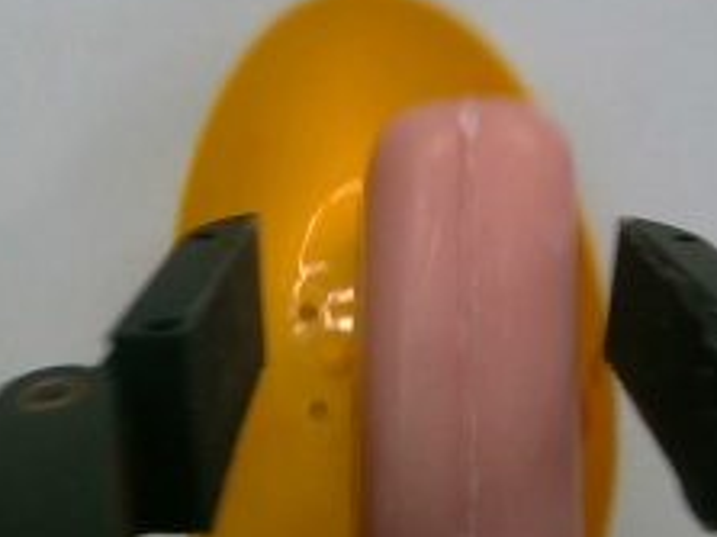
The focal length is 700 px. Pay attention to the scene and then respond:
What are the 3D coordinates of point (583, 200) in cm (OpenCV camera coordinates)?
(5.8, -1.7, 17.6)

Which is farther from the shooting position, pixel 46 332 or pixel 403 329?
pixel 46 332

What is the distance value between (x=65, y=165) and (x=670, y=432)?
0.157 metres

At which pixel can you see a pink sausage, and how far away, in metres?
(467, 384), 0.097 metres

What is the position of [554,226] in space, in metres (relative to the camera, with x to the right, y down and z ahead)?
(0.030, -0.006, 0.104)

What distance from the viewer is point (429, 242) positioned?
10.2 centimetres

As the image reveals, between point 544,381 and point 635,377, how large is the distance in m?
0.012

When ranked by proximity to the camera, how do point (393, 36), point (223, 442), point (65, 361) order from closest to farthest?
point (223, 442) → point (393, 36) → point (65, 361)

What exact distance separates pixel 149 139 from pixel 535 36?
0.106 metres

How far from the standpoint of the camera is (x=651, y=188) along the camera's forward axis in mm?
177

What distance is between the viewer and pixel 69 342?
172 mm

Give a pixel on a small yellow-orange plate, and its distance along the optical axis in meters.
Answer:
[335,78], 0.136 meters

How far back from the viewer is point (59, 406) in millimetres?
71

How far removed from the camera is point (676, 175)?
6.98 inches

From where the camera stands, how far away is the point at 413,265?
0.333 ft

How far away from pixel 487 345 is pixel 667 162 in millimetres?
109

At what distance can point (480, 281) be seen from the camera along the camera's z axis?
10.0 cm

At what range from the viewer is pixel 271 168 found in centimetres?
13.7

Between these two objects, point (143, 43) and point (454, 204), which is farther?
point (143, 43)
